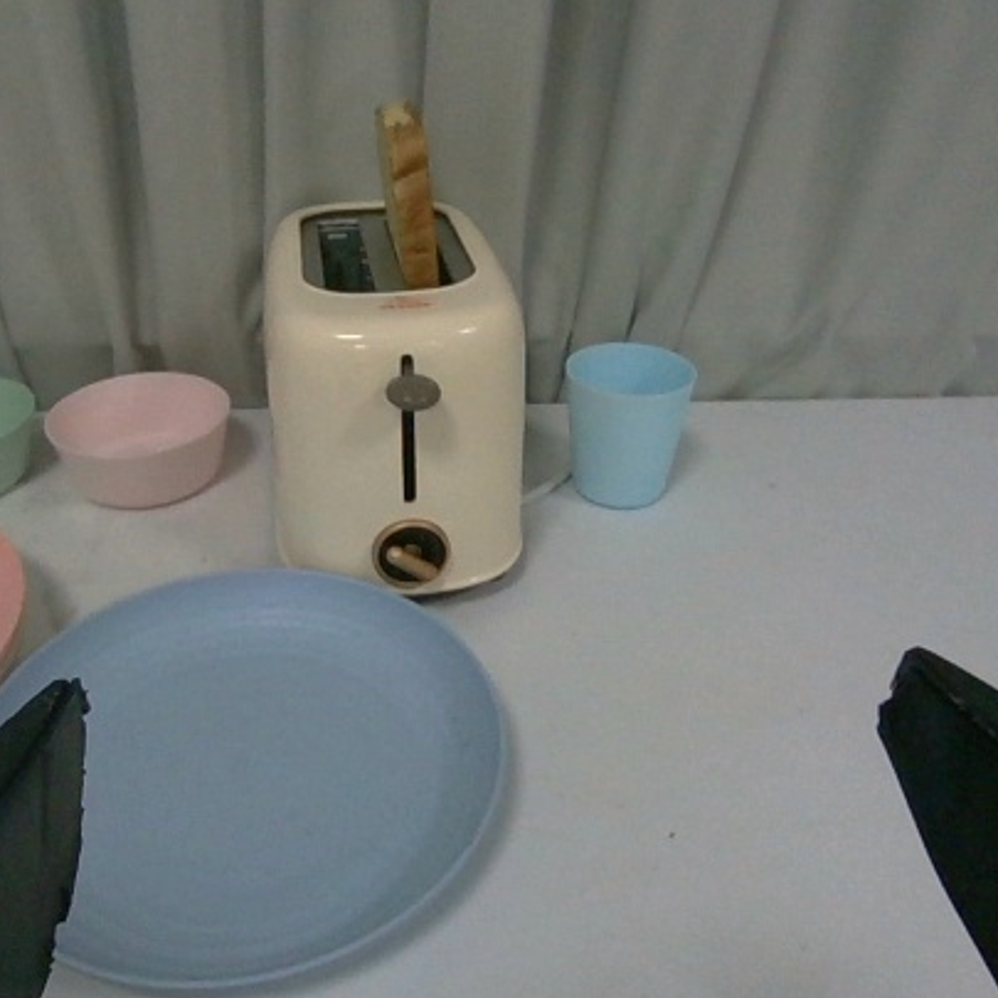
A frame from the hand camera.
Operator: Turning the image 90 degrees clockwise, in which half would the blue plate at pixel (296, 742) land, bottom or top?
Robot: Top
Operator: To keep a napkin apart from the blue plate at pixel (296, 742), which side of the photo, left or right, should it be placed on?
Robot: Right
